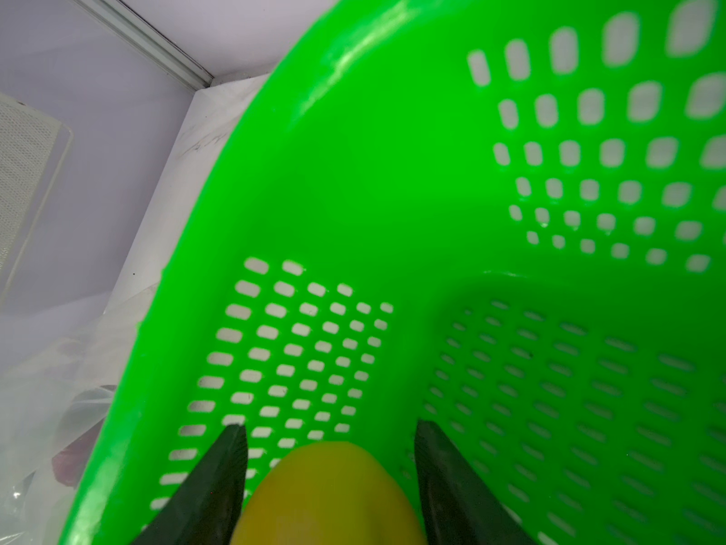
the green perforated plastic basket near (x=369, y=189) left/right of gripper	right
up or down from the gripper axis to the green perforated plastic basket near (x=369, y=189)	up
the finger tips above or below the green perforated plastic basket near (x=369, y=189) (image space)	below
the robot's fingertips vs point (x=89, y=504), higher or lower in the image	higher
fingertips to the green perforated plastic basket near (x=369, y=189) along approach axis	31 mm
